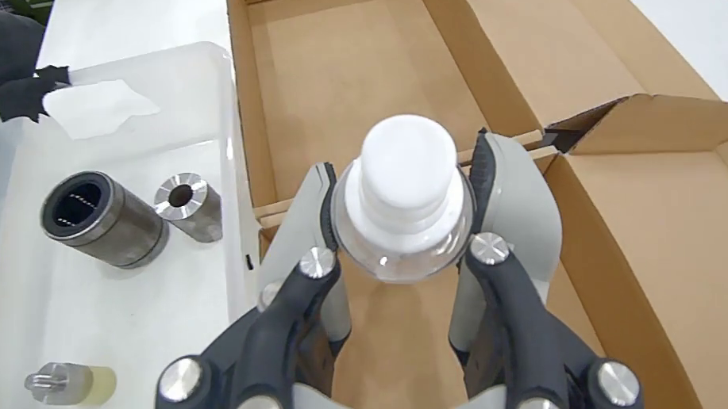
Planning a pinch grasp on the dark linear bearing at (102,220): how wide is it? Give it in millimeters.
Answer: 53 mm
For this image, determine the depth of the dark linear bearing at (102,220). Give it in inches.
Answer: 9.5 in
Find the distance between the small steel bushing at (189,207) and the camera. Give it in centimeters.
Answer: 26.6 cm
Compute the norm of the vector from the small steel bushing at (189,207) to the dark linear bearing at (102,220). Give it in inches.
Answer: 2.0 in
